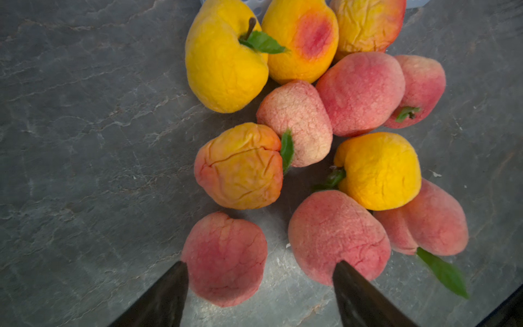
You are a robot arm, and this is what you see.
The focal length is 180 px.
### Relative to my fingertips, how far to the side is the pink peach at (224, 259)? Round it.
2 centimetres to the left to line up with the pink peach at (224, 259).

